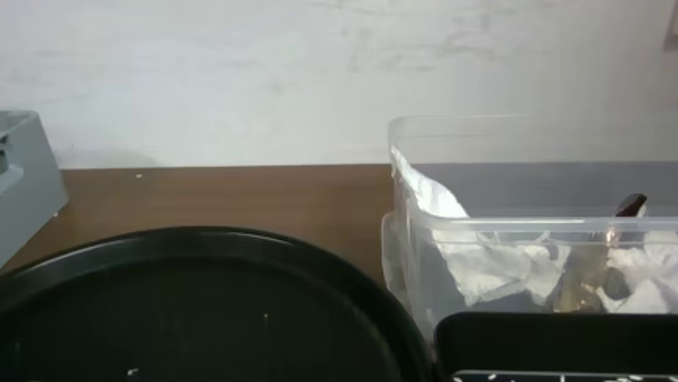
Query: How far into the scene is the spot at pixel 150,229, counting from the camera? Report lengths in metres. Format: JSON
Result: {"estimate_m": 0.490}
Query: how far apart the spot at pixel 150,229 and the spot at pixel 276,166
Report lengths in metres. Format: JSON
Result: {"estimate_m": 0.188}
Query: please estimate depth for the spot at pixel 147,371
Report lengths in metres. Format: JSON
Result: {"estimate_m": 0.315}
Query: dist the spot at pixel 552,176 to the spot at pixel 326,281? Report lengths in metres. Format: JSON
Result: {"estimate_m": 0.230}
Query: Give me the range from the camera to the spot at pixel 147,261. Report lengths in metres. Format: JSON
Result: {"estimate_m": 0.432}
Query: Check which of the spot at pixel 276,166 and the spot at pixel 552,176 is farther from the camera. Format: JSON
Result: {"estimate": "spot at pixel 276,166"}
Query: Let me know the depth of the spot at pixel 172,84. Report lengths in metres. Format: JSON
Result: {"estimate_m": 0.591}
